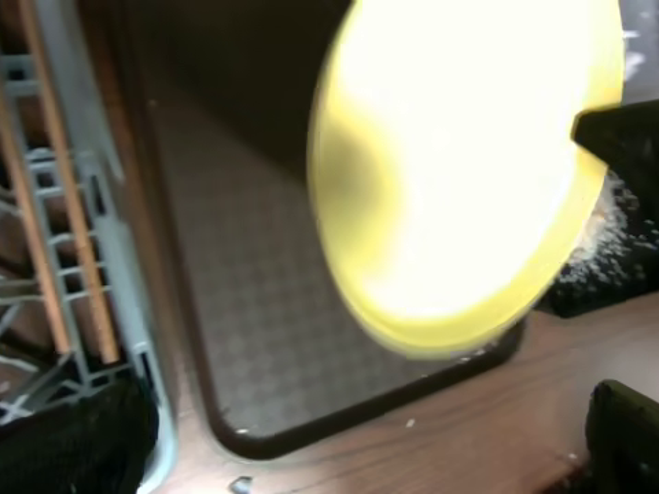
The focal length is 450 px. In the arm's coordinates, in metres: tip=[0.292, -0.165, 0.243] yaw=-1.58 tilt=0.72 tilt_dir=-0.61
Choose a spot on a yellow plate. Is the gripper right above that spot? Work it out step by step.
Yellow plate: at (455, 180)
Spot straight below the gripper: (210, 330)
Error right in the image ≈ 0.088 m
Error up in the image ≈ 0.081 m
Image right, in the arm's axes = (cos(yaw), sin(yaw)) = (cos(-1.58), sin(-1.58)) = (-0.009, -1.000)
Image up, in the arm's axes = (-sin(yaw), cos(yaw)) = (1.000, -0.009)
Move = error right * image right + error up * image up = 0.088 * (-0.009, -1.000) + 0.081 * (1.000, -0.009) = (0.080, -0.089) m
Goal = tip + move = (0.292, -0.165) + (0.080, -0.089) = (0.372, -0.254) m
Distance to move = sqrt(0.080^2 + (-0.089)^2) = 0.120 m
Lined up (within 0.02 m)? 0.120 >= 0.02, so no
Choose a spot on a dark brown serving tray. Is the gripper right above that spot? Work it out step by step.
Dark brown serving tray: at (297, 375)
Spot straight below the gripper: (210, 330)
Error right in the image ≈ 0.064 m
Error up in the image ≈ -0.034 m
Image right, in the arm's axes = (cos(yaw), sin(yaw)) = (cos(-1.58), sin(-1.58)) = (-0.009, -1.000)
Image up, in the arm's axes = (-sin(yaw), cos(yaw)) = (1.000, -0.009)
Move = error right * image right + error up * image up = 0.064 * (-0.009, -1.000) + (-0.034) * (1.000, -0.009) = (-0.035, -0.064) m
Goal = tip + move = (0.292, -0.165) + (-0.035, -0.064) = (0.257, -0.229) m
Distance to move = sqrt((-0.035)^2 + (-0.064)^2) = 0.073 m
Lined up (within 0.02 m)? 0.073 >= 0.02, so no
